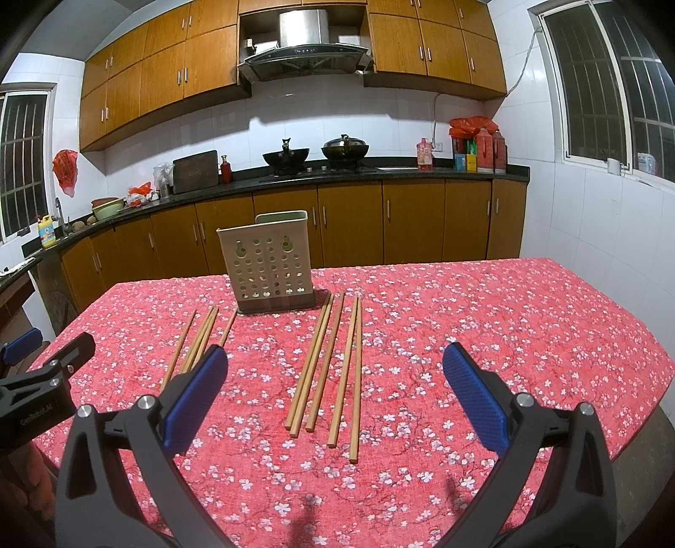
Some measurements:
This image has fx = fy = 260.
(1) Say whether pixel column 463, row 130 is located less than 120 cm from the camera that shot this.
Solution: nope
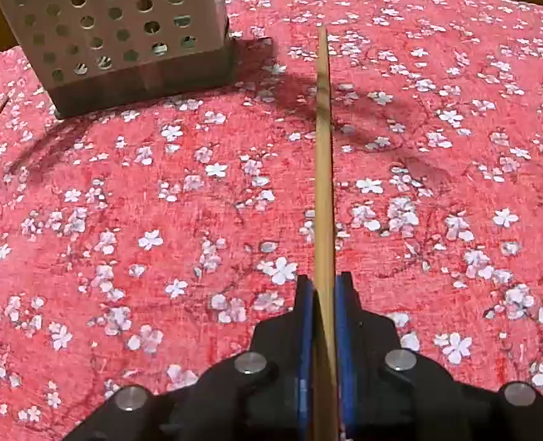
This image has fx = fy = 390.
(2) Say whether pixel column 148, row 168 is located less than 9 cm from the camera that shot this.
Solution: nope
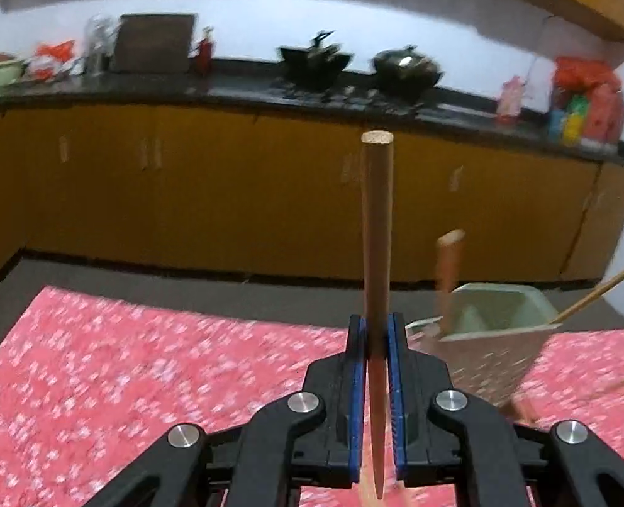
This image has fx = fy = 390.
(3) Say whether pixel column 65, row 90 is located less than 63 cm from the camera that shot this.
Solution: nope
